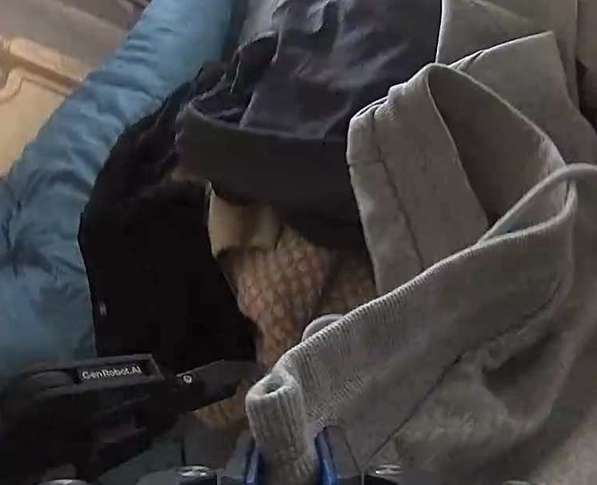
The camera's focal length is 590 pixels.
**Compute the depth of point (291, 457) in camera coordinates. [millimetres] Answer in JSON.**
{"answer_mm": 118}

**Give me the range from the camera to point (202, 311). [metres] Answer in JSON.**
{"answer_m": 0.505}

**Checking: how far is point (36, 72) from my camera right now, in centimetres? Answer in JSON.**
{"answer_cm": 168.9}

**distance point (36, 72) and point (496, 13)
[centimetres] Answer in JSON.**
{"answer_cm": 167.4}

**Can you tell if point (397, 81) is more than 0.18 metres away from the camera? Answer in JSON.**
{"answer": true}

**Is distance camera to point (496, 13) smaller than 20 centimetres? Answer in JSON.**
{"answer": false}

